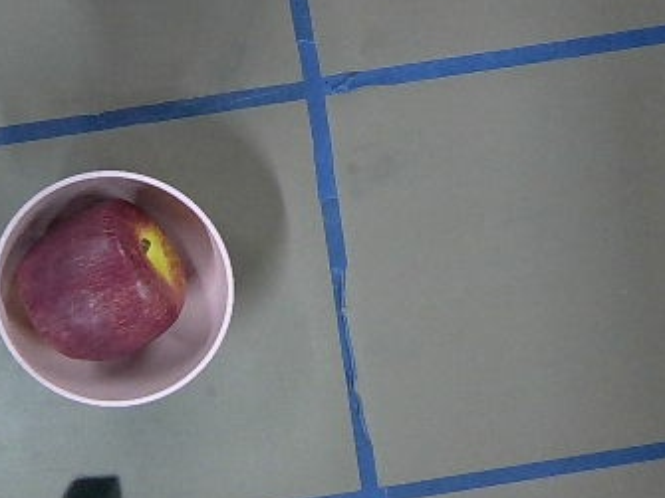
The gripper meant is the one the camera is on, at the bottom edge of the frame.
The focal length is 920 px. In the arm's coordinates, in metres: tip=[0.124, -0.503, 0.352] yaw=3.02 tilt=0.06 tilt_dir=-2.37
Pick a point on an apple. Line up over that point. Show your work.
Apple: pixel (102, 278)
Where the gripper would land: (332, 232)
Gap right in the image ≈ -0.114 m
Gap up in the image ≈ -0.012 m
Image right, in the arm's axes = (cos(yaw), sin(yaw)) = (cos(3.02), sin(3.02)) = (-0.993, 0.121)
Image up, in the arm's axes = (-sin(yaw), cos(yaw)) = (-0.121, -0.993)
Move = gap right × image right + gap up × image up = -0.114 × (-0.993, 0.121) + (-0.012) × (-0.121, -0.993) = (0.115, -0.002) m
Target = tip + move = (0.124, -0.503) + (0.115, -0.002) = (0.239, -0.505) m
Length of the move = √(0.115² + (-0.002)²) = 0.115 m
Lined up before the move (within 0.02 m)? 0.115 ≥ 0.02, so no
